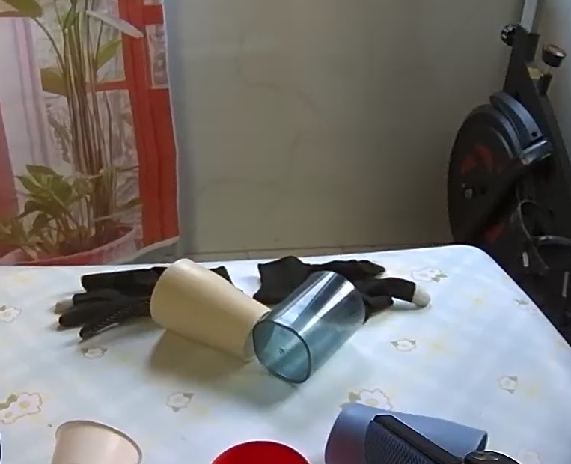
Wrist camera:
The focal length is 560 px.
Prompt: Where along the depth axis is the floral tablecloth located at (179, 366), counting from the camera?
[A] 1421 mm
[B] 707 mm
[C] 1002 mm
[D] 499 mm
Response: [D]

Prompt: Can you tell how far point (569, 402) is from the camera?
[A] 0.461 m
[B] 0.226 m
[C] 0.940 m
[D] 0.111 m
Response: [A]

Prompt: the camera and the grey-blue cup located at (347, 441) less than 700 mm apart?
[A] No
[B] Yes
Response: [B]

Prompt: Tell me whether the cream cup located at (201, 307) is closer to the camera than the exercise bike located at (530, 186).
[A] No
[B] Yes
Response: [B]

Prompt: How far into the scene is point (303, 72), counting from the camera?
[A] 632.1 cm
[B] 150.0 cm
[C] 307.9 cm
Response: [B]

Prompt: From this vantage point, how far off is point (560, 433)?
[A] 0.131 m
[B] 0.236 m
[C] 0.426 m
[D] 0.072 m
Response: [C]

